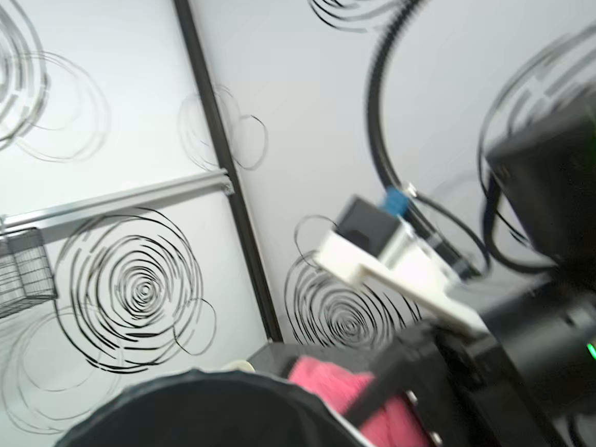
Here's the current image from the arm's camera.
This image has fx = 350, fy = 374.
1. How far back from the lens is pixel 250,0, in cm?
75.8
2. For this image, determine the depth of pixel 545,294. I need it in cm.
20.3
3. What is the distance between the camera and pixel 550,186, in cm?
19.3
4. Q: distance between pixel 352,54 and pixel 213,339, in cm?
61.6
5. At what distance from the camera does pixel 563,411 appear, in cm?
18.1
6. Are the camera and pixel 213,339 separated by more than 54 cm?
yes
